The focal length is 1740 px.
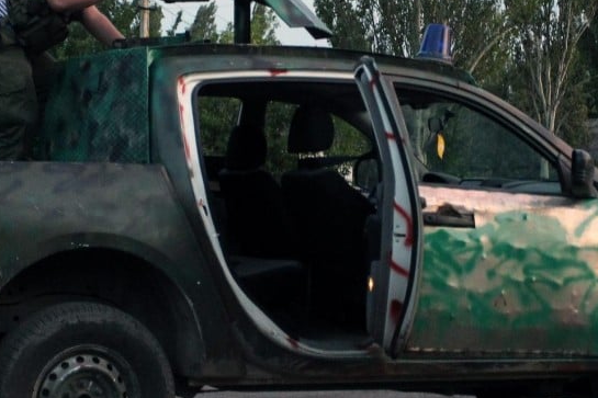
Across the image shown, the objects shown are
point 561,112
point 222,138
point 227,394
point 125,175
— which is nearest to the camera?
point 125,175

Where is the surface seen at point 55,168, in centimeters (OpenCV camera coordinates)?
(-92, -12, 659)

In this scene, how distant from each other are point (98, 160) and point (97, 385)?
41.6 inches

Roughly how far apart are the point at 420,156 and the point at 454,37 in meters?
30.1

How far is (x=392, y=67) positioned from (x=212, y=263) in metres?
1.31

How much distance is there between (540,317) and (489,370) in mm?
316

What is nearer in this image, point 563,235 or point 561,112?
point 563,235

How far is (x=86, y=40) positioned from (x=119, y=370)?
4120 cm

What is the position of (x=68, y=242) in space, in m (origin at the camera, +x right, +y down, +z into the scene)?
(-0.86, 0.16, 6.51)

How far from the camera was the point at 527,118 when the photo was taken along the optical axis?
308 inches

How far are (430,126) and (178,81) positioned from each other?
1306 millimetres

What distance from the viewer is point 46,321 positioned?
6470 millimetres

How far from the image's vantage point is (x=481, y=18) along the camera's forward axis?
3757 centimetres

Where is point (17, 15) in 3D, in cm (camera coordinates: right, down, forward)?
(-124, -80, 760)

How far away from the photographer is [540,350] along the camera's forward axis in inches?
296

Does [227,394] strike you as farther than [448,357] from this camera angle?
Yes

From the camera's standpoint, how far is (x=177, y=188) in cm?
681

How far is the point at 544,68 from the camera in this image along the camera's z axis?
4625 centimetres

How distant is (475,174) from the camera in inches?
303

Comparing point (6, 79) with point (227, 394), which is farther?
point (227, 394)

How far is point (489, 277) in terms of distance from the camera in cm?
732

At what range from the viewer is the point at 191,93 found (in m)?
7.02

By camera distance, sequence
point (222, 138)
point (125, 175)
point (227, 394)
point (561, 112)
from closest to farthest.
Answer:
point (125, 175) < point (222, 138) < point (227, 394) < point (561, 112)
